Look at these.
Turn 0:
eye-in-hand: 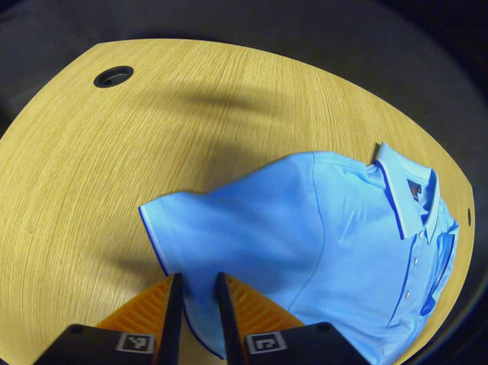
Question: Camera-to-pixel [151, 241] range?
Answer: 13.8 cm

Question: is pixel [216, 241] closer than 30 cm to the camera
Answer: yep

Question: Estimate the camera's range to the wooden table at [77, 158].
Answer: 15.2 cm

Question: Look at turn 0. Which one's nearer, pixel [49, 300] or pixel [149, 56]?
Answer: pixel [49, 300]

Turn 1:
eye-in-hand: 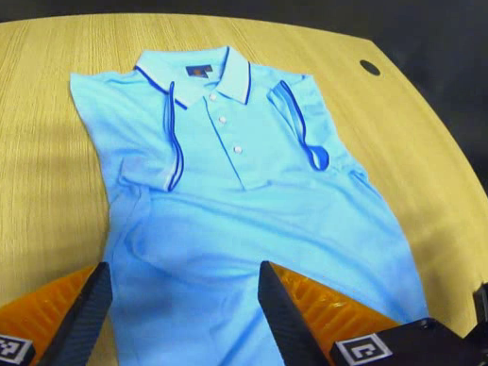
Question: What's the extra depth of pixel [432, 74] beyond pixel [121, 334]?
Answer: 54.0 cm

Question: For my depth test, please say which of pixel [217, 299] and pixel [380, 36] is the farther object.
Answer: pixel [380, 36]

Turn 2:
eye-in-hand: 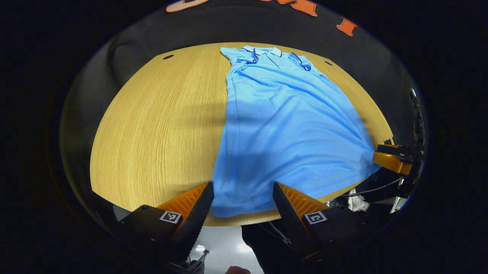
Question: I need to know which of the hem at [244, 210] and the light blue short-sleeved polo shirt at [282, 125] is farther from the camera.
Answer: the light blue short-sleeved polo shirt

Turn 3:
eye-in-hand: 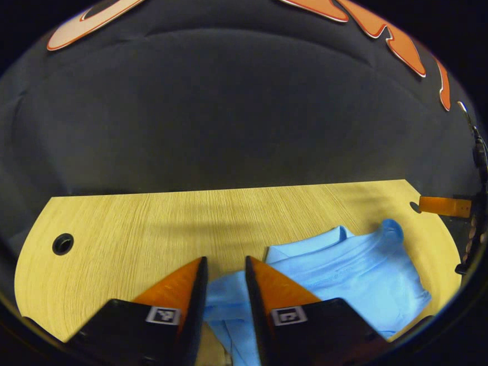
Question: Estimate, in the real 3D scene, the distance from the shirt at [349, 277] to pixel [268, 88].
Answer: 30.0 cm

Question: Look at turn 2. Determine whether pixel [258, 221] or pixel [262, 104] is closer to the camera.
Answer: pixel [258, 221]

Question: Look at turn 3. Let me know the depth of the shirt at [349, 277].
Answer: 17.4 cm

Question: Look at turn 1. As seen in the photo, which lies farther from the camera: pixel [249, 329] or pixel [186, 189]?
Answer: pixel [186, 189]

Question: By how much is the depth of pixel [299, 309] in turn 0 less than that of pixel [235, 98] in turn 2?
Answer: 8.1 cm

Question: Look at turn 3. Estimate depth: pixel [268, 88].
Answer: 20.2 cm

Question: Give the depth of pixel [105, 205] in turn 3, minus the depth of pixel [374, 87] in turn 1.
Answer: -28.7 cm

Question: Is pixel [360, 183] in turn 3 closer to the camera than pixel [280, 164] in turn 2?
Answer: nope

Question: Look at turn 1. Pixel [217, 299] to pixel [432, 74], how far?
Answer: 92.4 cm

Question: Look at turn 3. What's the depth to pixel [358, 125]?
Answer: 25.7 cm

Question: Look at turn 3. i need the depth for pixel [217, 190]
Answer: 31.6 cm

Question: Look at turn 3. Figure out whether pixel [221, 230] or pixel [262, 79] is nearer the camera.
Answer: pixel [262, 79]

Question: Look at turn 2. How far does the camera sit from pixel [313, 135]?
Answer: 18.5 cm

